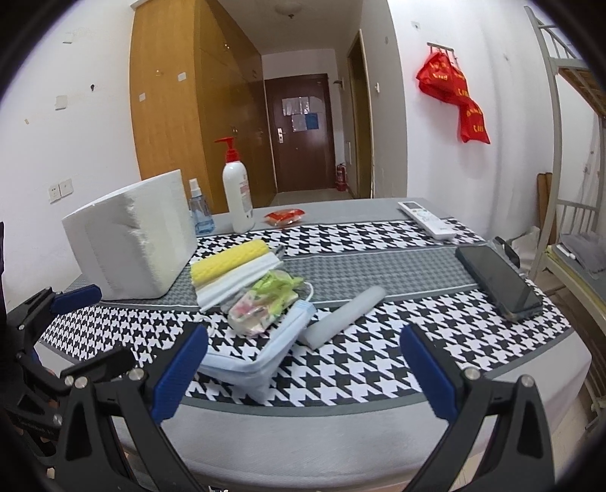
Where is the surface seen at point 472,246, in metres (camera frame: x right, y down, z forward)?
(0.276, -0.018, 0.305)

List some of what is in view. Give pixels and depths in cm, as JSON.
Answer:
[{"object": "sponge", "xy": [229, 260], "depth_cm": 29.6}]

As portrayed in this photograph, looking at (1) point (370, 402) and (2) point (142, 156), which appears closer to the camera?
(1) point (370, 402)

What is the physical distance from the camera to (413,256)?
32.8 cm

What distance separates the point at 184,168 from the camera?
1.370 meters

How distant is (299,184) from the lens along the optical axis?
390.2 centimetres

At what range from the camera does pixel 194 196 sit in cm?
46.6

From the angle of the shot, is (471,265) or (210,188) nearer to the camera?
(471,265)

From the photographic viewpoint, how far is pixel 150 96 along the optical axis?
1073mm

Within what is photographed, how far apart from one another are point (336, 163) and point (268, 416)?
13.134 ft

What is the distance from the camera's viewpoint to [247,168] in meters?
2.321

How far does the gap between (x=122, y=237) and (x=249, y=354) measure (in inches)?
8.96

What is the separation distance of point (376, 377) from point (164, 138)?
1.759 m

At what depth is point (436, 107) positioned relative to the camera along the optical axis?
1.008m

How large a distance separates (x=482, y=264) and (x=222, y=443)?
14.57 inches

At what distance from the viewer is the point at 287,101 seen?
3190 millimetres

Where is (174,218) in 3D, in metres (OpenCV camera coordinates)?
(-0.215, -0.066, 0.341)
